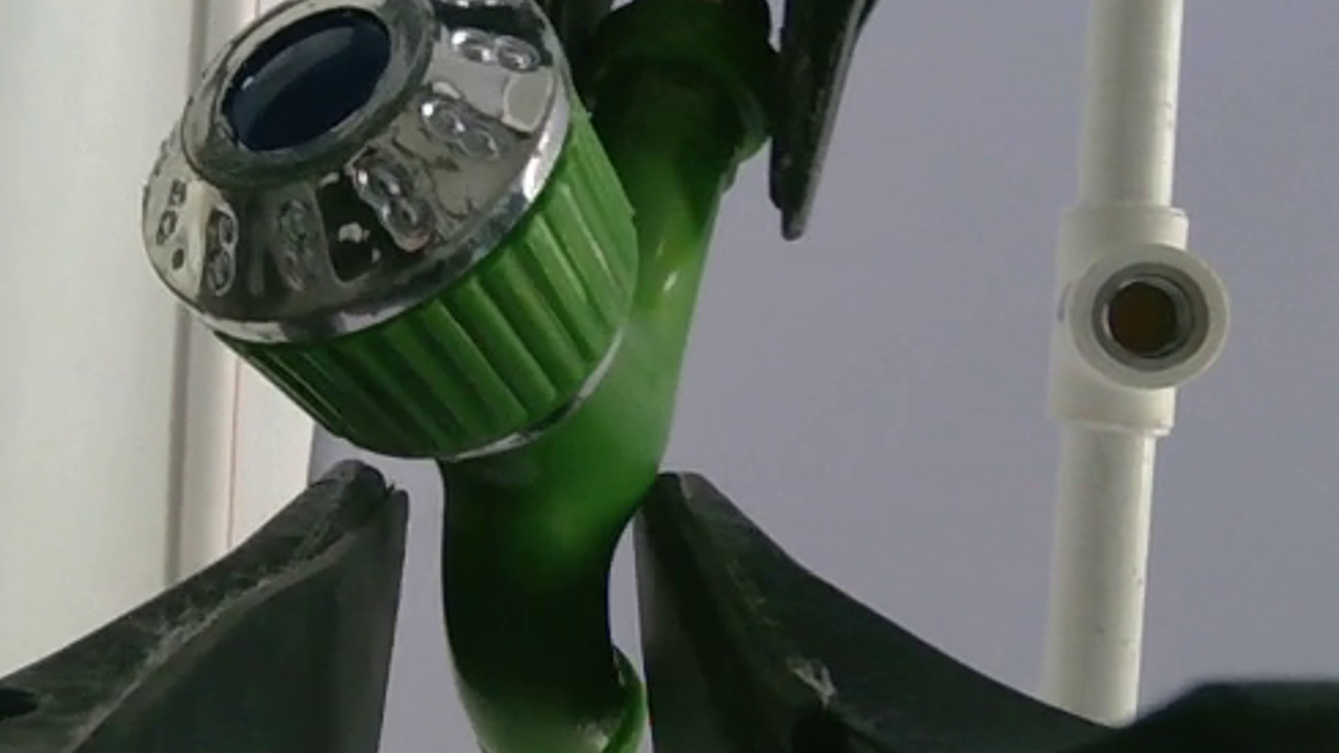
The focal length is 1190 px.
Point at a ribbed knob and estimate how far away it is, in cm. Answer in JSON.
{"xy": [387, 220], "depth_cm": 9.7}
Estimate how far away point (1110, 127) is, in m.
0.31
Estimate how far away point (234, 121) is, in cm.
10.6
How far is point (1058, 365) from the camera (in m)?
0.32
